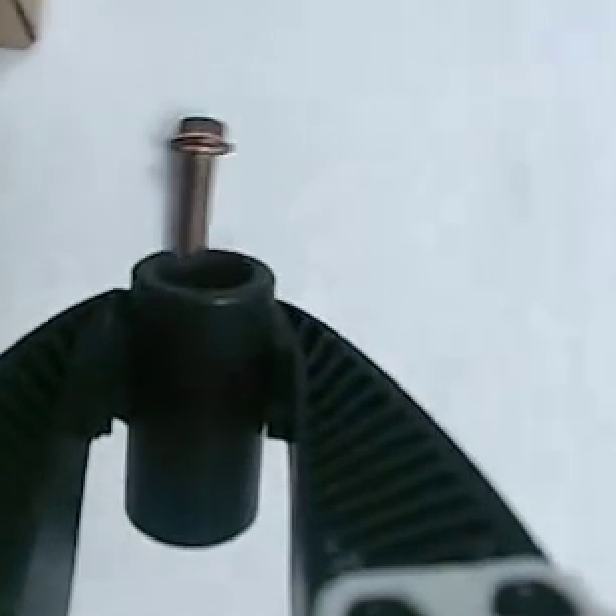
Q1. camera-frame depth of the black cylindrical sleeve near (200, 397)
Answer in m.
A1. 0.121

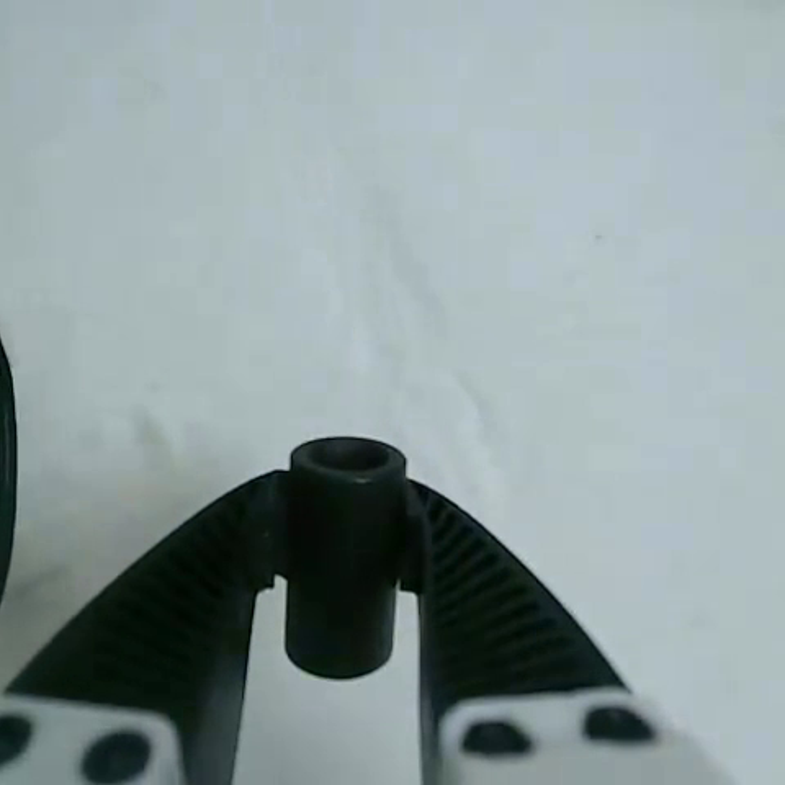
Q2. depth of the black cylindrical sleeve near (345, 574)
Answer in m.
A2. 0.122

